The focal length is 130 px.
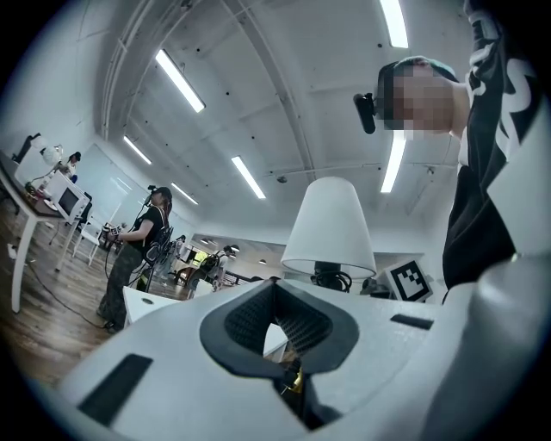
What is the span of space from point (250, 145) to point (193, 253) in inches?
142.27

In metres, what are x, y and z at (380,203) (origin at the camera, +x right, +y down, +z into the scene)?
(2.620, -0.399, 2.731)

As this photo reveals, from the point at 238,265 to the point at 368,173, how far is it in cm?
612.5

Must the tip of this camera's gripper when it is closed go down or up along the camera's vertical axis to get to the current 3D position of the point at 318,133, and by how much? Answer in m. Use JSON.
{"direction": "up", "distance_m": 1.586}

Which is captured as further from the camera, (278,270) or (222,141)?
(278,270)

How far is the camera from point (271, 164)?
302.7 centimetres

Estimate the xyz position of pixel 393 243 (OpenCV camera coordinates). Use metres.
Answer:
(2.752, 0.555, 2.408)

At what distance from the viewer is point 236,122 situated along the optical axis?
224.8 cm

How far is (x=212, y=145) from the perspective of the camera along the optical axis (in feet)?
9.551

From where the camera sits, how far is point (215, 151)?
3.035 m

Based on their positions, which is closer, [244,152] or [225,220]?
[244,152]

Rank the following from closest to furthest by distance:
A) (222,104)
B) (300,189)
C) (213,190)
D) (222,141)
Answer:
(222,104) → (222,141) → (300,189) → (213,190)

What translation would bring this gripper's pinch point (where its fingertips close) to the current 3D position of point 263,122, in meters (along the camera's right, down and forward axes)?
(-0.242, -1.907, 2.035)

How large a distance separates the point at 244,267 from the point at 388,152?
6408mm

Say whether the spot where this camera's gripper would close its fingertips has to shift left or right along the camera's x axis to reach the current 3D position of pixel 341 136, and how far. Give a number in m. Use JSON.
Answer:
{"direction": "right", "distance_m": 1.158}

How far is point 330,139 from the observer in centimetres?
203.6

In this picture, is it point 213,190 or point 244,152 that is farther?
point 213,190

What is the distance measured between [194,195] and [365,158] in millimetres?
6173

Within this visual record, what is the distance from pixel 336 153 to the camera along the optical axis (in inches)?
88.44

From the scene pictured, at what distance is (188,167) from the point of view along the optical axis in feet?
12.634

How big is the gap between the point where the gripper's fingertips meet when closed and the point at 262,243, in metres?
3.940

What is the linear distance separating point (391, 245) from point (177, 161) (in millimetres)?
6652

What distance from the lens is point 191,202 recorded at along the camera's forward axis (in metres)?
5.190

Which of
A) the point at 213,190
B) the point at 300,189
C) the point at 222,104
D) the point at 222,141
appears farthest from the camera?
the point at 213,190

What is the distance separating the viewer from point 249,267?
228.08 inches

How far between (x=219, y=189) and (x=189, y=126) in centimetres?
242.3

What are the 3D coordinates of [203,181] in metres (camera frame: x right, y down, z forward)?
(-2.651, -1.421, 4.361)
